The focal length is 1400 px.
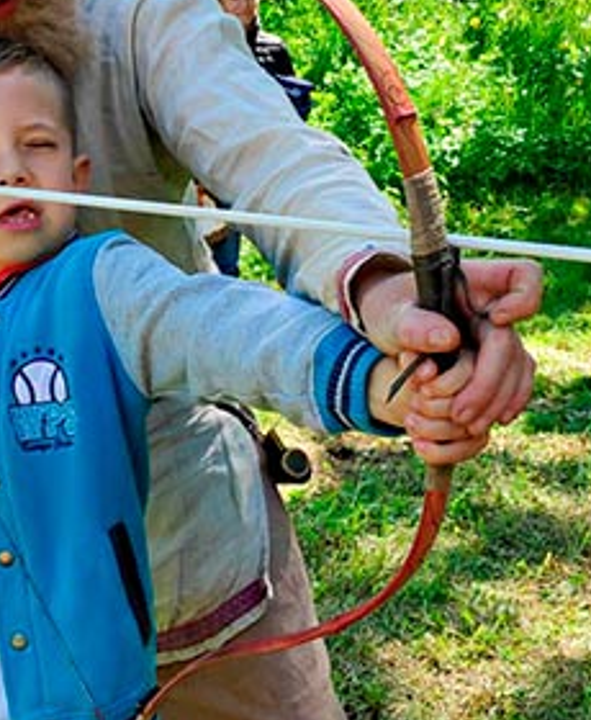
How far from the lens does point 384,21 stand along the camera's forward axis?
9585 mm

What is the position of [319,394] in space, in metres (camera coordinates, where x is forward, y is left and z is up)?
(1.37, -0.02, -0.03)

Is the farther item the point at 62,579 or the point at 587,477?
the point at 587,477

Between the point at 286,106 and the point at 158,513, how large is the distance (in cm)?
57

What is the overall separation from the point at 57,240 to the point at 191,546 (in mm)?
462

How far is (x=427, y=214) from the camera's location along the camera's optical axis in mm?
1302

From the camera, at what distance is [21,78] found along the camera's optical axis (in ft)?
5.75

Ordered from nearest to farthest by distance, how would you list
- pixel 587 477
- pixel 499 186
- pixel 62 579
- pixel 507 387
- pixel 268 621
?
pixel 507 387
pixel 62 579
pixel 268 621
pixel 587 477
pixel 499 186

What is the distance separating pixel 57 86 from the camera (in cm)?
181

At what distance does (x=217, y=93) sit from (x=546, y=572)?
2988 mm

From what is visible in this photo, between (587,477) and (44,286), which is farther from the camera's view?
(587,477)

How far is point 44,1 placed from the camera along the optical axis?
1877mm

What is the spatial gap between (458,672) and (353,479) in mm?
1391

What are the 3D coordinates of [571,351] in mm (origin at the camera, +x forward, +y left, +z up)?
(6859, -1317, 34)

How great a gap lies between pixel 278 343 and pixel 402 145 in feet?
0.75

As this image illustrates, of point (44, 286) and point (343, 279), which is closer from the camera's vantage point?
point (343, 279)

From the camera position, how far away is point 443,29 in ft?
32.7

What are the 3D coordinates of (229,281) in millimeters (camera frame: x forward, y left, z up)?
(1594, 75, 87)

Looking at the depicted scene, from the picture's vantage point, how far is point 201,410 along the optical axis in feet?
6.42

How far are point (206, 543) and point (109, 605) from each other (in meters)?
0.27

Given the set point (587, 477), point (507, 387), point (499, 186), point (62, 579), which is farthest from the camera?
point (499, 186)

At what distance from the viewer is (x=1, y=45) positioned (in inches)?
70.8

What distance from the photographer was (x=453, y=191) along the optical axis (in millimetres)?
9617
